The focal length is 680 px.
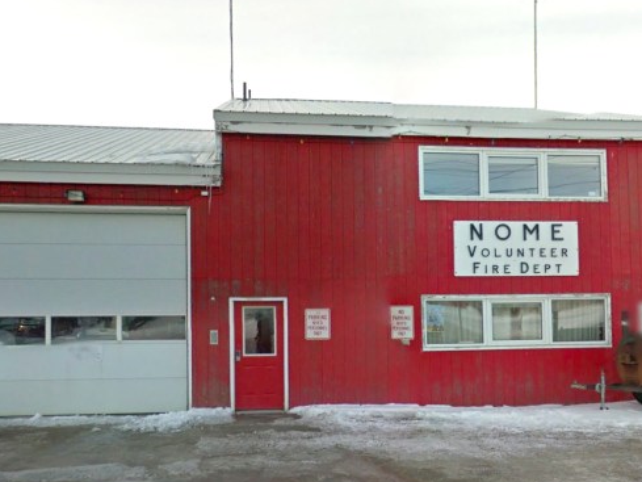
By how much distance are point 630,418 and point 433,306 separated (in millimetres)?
3737

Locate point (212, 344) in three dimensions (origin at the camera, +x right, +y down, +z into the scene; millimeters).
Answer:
(-1904, 1817, 11951)

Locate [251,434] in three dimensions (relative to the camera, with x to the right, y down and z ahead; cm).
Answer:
(-103, 288, 1014)

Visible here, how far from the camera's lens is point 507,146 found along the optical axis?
12.6 m

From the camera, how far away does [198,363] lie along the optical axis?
1190 centimetres

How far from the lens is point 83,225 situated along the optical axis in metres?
12.2

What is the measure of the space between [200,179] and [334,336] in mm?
3646

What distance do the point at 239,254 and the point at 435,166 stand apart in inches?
155

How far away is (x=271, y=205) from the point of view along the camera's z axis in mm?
12152

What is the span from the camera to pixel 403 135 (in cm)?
1235

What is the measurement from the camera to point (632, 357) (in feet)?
37.8

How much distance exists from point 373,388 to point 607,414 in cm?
399

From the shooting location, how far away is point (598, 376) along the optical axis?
41.0ft

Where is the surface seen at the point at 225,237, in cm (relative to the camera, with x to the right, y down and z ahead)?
(-169, -7, 1208)

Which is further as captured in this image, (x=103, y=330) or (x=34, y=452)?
(x=103, y=330)

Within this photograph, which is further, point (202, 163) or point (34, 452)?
point (202, 163)

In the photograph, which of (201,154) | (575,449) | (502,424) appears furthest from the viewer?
(201,154)

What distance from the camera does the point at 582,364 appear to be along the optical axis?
40.9ft

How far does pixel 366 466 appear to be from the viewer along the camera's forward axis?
8.11 meters

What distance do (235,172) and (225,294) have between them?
217cm

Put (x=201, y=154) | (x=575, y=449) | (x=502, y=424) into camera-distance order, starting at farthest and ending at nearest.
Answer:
(x=201, y=154) > (x=502, y=424) > (x=575, y=449)

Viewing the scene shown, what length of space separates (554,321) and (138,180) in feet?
26.1

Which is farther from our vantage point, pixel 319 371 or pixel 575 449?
pixel 319 371
